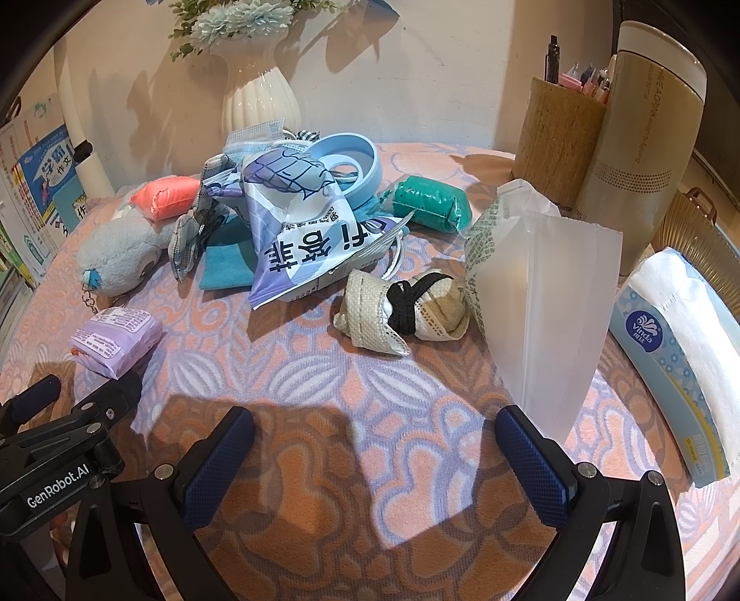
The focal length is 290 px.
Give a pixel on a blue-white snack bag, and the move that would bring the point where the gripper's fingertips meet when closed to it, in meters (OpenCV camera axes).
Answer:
(305,231), offset (-0.030, -0.078, -0.013)

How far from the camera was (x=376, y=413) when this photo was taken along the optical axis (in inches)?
4.35

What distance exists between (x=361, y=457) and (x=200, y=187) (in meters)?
0.164

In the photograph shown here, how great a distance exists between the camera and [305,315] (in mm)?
140

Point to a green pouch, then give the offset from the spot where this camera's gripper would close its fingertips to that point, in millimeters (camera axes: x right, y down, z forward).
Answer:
(428, 204), offset (32, -110, 28)

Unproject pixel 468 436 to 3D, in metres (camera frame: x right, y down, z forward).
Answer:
(0.038, 0.043, 0.104)

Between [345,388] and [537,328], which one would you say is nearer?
[537,328]

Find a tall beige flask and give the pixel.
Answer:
[643,139]

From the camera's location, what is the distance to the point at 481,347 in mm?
127

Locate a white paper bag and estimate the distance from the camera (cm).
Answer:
(546, 305), 7.5 cm

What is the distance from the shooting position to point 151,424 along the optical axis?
102 millimetres

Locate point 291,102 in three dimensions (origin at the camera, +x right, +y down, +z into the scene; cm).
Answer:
(-8.9, -24.6, 23.0)

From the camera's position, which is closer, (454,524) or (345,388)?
(454,524)

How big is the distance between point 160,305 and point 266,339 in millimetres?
90

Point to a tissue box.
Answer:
[680, 356]

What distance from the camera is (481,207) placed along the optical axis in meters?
0.199

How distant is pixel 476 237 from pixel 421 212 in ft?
0.219

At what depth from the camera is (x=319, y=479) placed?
0.095m

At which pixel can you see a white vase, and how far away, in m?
(262, 100), 0.203 m

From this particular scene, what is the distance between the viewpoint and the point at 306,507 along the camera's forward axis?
8.8cm

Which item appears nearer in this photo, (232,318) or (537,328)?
(537,328)

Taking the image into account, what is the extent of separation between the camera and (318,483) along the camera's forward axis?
94 millimetres

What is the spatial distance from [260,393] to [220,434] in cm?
3.4
